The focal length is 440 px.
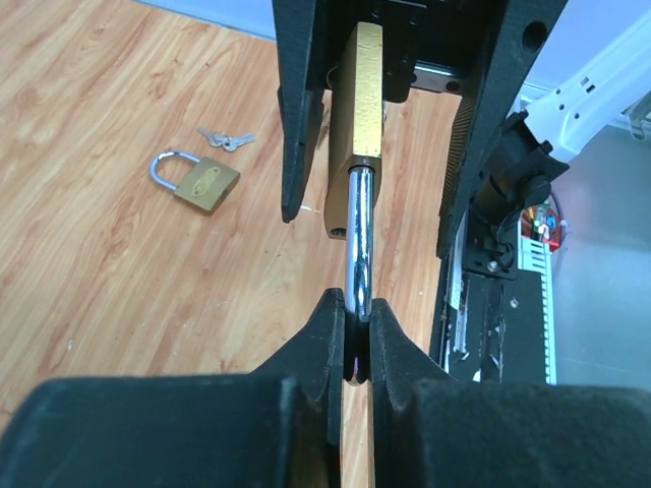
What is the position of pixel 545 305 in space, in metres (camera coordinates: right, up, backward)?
(0.269, -0.075, -0.514)

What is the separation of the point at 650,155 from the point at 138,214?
773mm

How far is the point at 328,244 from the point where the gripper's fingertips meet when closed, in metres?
0.380

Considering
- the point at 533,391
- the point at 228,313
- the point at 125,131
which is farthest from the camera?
the point at 125,131

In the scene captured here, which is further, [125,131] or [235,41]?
[235,41]

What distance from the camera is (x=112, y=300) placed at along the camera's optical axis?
46.8 cm

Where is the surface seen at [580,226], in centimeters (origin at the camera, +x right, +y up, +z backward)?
(35.7, 2.5, -58.7)

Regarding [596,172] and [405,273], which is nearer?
[405,273]

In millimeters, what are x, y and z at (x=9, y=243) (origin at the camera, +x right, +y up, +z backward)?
(-333, 0, -488)

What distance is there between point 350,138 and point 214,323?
0.377 metres

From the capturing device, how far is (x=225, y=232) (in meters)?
0.522

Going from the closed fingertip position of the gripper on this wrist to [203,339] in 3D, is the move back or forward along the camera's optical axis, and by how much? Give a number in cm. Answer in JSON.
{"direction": "forward", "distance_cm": 30.8}

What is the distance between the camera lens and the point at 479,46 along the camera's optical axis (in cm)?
16.8

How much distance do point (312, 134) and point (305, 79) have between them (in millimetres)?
22

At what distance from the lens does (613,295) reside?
1.753 feet

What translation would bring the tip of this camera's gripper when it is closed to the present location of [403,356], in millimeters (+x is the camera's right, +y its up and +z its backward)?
(5, -3, 60)

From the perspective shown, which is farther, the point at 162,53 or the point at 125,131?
the point at 162,53

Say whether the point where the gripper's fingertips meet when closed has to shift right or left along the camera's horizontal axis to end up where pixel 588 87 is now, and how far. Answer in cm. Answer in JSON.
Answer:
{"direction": "right", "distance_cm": 24.1}

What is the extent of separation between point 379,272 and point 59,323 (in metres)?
0.336

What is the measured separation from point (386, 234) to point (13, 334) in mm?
401

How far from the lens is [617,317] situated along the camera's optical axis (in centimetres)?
51.8

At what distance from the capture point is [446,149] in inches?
24.84

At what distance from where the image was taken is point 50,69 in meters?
0.621

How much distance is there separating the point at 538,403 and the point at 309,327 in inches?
3.06

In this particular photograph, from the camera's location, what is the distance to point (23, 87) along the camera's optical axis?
23.57 inches

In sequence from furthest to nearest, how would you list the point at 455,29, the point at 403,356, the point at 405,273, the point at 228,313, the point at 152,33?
1. the point at 152,33
2. the point at 405,273
3. the point at 228,313
4. the point at 455,29
5. the point at 403,356

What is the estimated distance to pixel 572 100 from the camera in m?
0.412
